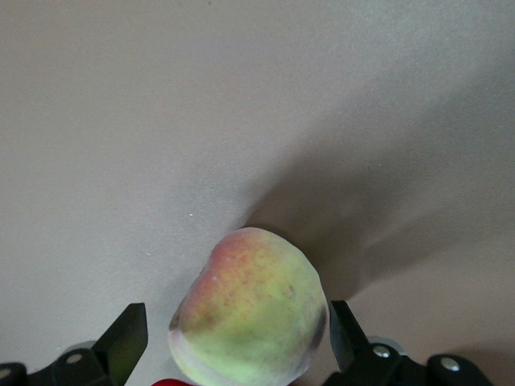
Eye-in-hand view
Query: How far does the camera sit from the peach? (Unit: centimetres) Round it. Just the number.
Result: 12
